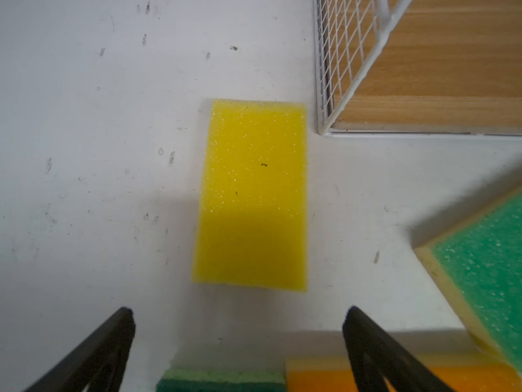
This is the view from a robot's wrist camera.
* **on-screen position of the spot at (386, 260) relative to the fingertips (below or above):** Above.
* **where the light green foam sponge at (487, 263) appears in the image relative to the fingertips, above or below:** Above.
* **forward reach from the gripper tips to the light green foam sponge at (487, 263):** 0.031 m.
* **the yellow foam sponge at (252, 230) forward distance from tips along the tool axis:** 0.050 m.
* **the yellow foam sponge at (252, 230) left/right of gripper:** Right.
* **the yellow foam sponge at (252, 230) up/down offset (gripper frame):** Up: 0.006 m.
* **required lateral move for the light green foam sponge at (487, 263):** Right.
